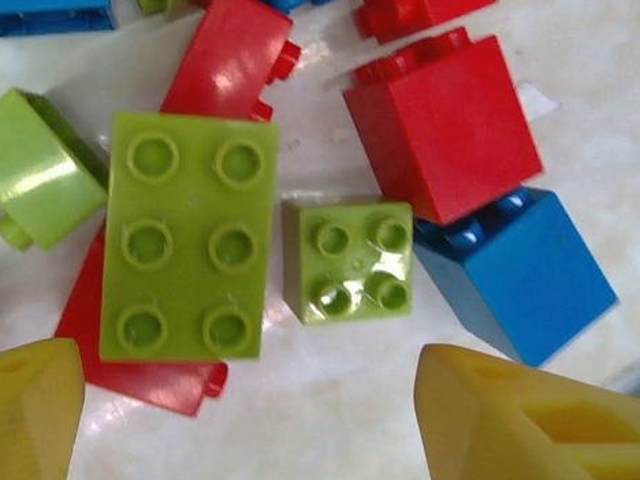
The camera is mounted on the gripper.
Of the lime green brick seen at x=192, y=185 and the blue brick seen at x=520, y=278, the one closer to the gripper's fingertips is the lime green brick.
